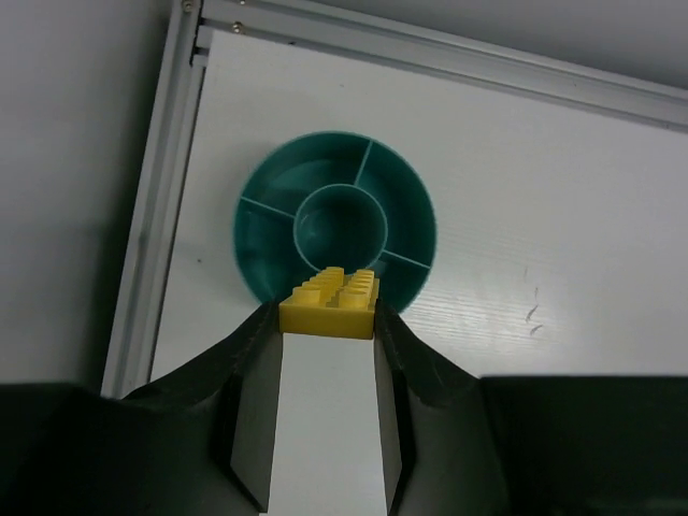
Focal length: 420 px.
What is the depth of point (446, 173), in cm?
41.1
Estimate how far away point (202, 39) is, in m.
0.391
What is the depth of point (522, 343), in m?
0.415
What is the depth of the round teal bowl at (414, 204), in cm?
30.5
